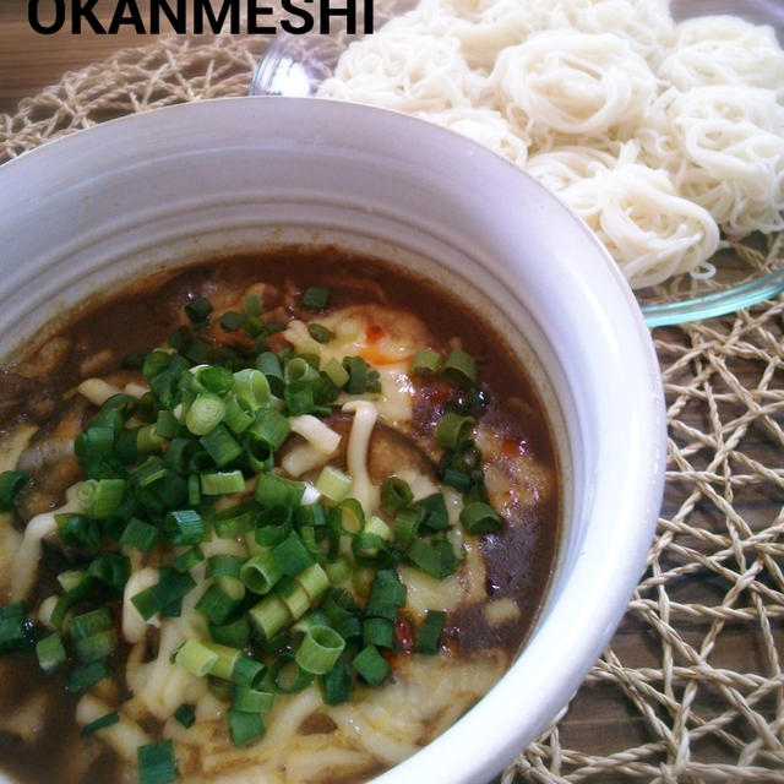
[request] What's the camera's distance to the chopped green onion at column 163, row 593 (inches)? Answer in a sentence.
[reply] It's 10 inches away.
